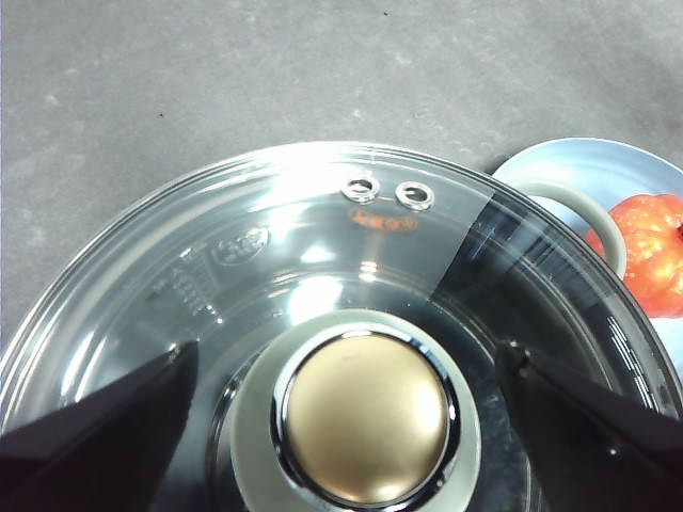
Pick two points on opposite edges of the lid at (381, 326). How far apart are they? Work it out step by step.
Actual size ~ 23.2 cm
Endpoints: (20, 328), (648, 325)
Size in pixels = sqrt((648 - 20)**2 + (328 - 325)**2) = 628 px
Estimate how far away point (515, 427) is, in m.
0.121
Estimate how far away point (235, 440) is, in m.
0.138
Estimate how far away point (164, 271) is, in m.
0.206
